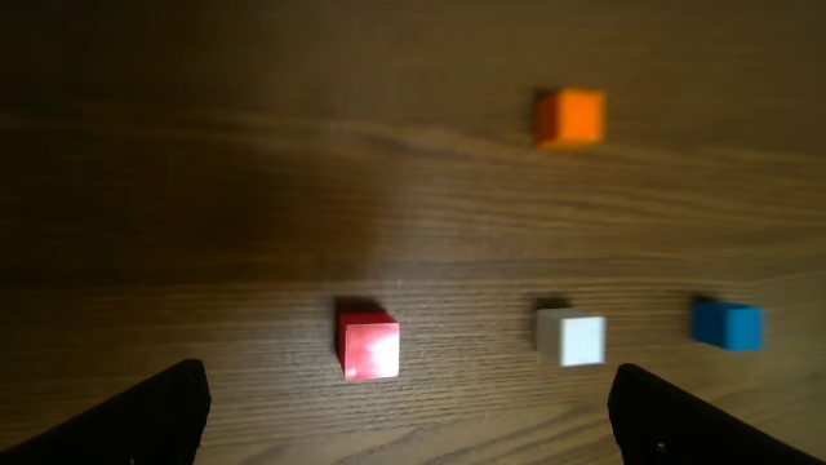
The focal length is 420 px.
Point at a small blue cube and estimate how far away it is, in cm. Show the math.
Position in the image: (727, 323)
Edges: (725, 348), (730, 302)
Size in the image = sqrt((730 - 725)**2 + (348 - 302)**2) = 46 px
Actual size ~ 2.9 cm
Depth = focal length * actual size / size in the image = 420 * 2.9 / 46 = 26.5 cm
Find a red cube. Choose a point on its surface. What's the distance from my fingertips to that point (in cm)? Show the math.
Where the fingertips would meet: at (405, 387), depth ~ 9.7 cm
Red cube: at (368, 330), depth ~ 19.4 cm
Ahead = object depth - fingertip depth = 19.4 - 9.7 = 9.7 cm
Right of the fingertips ~ -1.7 cm
Down from the fingertips ~ 0.9 cm
Total distance = sqrt(ahead**2 + right**2 + down**2) = sqrt(9.7**2 + (-1.7)**2 + 0.9**2) = 9.9 cm
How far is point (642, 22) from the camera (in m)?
0.26
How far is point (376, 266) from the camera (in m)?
0.22
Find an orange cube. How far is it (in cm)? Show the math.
Position in the image: (572, 109)
Edges: (537, 118), (603, 118)
Size in the image = 603 - 537 = 66 px
Actual size ~ 3.4 cm
Depth = focal length * actual size / size in the image = 420 * 3.4 / 66 = 21.6 cm
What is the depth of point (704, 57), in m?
0.28
